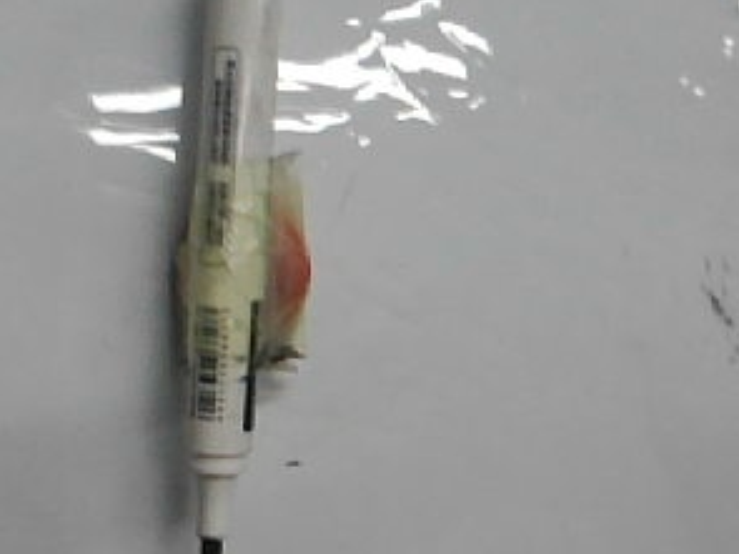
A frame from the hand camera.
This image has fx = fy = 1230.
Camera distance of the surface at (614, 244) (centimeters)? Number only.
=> 30.2
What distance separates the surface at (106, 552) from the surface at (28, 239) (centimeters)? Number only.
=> 7.4
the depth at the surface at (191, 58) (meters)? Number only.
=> 0.267
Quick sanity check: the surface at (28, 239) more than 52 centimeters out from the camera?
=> No.
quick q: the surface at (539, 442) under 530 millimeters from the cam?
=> Yes.
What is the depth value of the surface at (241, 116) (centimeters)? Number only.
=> 24.7
